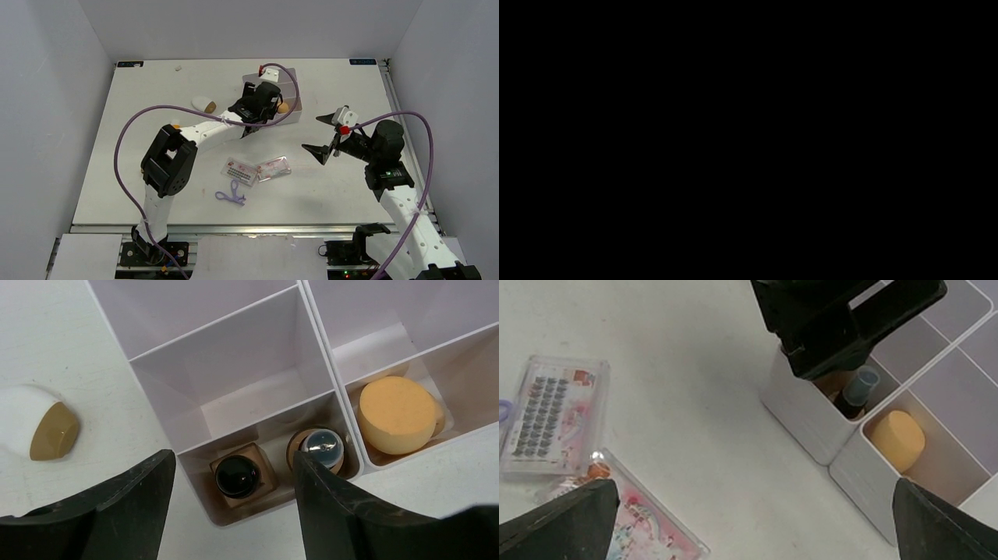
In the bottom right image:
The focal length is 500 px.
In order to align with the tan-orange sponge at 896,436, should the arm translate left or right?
Right

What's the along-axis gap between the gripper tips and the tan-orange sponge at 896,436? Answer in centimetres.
Roughly 15.3 centimetres

